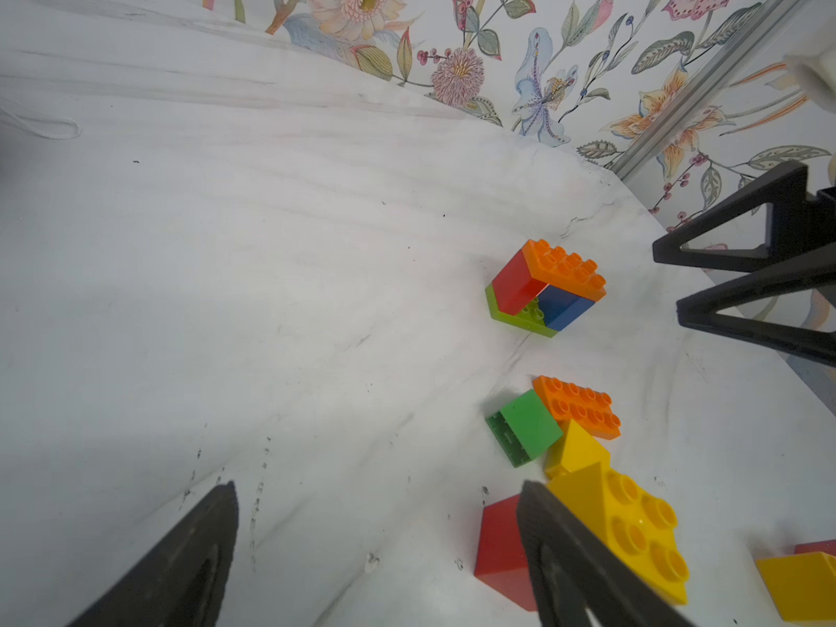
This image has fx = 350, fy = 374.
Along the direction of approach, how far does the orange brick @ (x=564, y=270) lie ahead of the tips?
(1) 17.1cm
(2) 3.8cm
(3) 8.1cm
1
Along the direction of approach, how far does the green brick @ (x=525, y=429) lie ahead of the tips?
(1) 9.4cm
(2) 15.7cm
1
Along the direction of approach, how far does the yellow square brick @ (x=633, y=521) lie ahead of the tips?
1.1cm
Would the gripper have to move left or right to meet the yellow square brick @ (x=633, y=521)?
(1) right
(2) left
1
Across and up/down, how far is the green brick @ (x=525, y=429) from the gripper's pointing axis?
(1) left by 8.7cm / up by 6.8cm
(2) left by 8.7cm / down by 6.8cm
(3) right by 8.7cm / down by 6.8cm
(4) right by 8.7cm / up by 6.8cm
3
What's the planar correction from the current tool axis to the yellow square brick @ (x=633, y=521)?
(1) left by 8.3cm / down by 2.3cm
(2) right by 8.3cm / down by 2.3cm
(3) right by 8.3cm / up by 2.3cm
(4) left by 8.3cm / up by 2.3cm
2
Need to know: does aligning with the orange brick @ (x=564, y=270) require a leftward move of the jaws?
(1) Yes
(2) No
2
